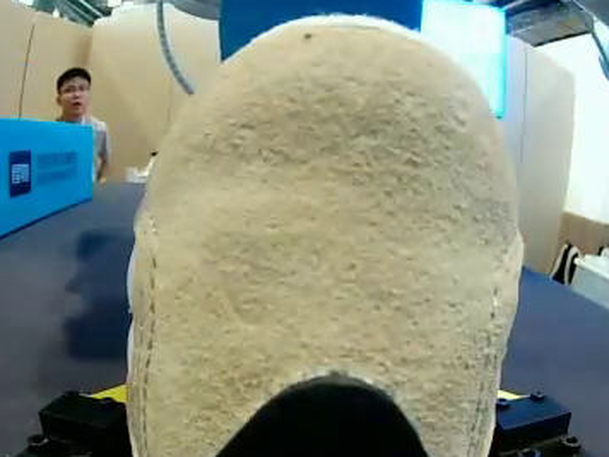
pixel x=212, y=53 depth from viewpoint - 2.1 meters
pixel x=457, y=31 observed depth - 1.6 meters
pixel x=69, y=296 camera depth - 0.2 meters
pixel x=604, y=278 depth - 1.5 meters
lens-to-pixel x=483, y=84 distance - 1.7 meters
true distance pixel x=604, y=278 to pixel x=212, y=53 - 2.8 meters
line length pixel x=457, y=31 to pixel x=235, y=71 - 2.1 meters
